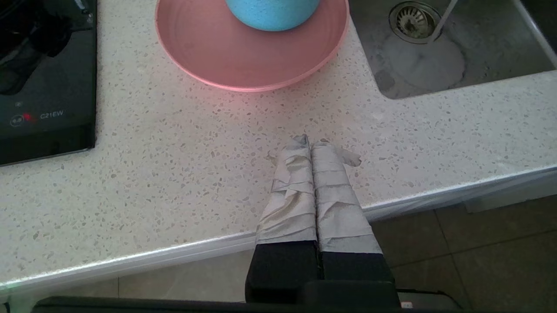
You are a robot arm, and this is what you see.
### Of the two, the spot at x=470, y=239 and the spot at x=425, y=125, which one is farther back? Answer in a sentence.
Of the spot at x=470, y=239 and the spot at x=425, y=125, the one farther from the camera is the spot at x=470, y=239.

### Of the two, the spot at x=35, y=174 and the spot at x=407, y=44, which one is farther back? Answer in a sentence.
Of the spot at x=35, y=174 and the spot at x=407, y=44, the one farther from the camera is the spot at x=407, y=44.

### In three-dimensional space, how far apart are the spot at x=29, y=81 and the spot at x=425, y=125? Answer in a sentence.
The direct distance between the spot at x=29, y=81 and the spot at x=425, y=125 works out to 15.9 in.

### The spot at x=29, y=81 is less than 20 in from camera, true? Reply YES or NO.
YES

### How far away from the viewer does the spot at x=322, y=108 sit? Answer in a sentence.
In this image, the depth of the spot at x=322, y=108 is roughly 11.0 in.

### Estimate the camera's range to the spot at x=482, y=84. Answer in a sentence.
Looking through the camera, the spot at x=482, y=84 is about 11.5 in away.

